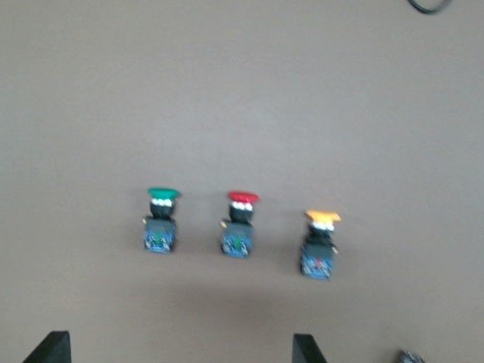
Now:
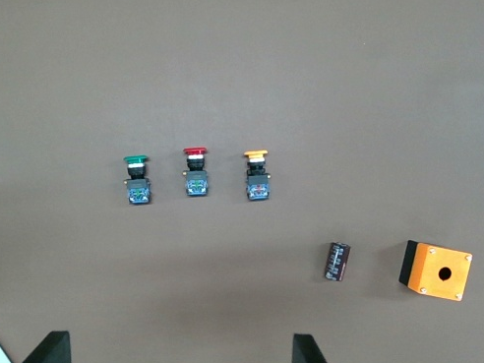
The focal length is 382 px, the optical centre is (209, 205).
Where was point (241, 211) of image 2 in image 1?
[288, 286]
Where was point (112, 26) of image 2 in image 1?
[165, 15]
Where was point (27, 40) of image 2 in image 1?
[54, 16]
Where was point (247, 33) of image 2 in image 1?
[341, 54]
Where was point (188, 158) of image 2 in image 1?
[232, 206]
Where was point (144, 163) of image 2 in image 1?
[173, 201]
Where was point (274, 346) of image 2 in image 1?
out of view
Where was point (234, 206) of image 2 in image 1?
[280, 277]
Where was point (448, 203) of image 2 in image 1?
out of view
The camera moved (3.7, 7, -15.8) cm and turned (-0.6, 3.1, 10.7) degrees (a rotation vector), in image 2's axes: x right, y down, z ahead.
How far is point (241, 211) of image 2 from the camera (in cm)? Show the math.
Match in image 1: (288, 286)
Lens distortion: small
Corrected for the turn = (288, 286) rotated by (0.6, -3.1, -10.7) degrees = (280, 267)
Shift in y = 267 - 211 = 56 px
Pixels from centre = 267 - 205 = 62 px
Depth = (focal length × move down - pixels from centre × move ahead) / shift = (382 × 7 - 62 × (-15.8)) / 56 = (2674 - (-979.6)) / 56 = 3653.6 / 56 = 65.2 cm
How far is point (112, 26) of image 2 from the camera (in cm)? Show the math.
Match in image 1: (165, 15)
Lens distortion: small
Corrected for the turn = (165, 15) rotated by (0.6, -3.1, -10.7) degrees = (108, 22)
Shift in x = 108 - 112 = -4 px, too small to triangulate
Depth ≈ 63.0 cm
